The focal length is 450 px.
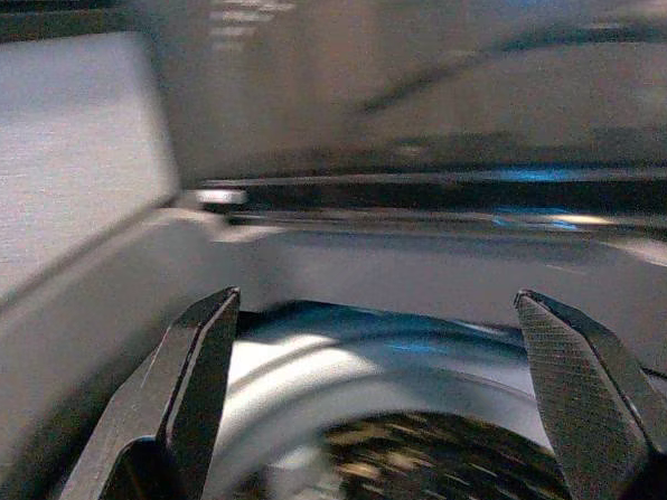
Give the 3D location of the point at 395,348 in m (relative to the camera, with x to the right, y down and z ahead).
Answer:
(0.051, 0.081, 0.375)

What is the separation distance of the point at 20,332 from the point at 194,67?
0.202m

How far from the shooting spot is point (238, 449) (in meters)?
0.377

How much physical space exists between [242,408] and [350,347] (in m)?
0.103

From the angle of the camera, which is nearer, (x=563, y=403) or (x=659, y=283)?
(x=563, y=403)

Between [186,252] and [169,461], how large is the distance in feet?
0.915

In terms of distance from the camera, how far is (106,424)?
0.069 metres

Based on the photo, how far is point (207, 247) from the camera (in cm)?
33.9

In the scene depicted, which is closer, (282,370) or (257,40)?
(257,40)

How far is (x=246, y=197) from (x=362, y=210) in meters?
0.088

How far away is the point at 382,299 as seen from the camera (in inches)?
12.50

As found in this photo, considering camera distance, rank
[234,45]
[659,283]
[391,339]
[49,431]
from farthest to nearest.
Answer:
[391,339]
[234,45]
[49,431]
[659,283]

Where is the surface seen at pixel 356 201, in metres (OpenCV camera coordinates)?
(0.014, -0.030, 0.281)

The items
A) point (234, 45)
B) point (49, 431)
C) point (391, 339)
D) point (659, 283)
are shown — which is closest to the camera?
point (659, 283)

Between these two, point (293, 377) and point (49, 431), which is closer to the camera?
point (49, 431)

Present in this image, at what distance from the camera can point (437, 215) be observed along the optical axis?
0.256 metres

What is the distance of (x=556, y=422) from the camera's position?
9.3 centimetres

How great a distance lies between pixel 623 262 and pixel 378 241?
13.1 cm

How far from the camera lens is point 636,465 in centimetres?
6.9

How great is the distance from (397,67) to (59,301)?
0.247 m

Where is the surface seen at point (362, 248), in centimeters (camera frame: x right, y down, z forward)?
(1.8, -0.1, 29.7)

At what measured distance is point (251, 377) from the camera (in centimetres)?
37.9

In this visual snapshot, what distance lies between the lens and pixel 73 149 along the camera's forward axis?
0.443 m
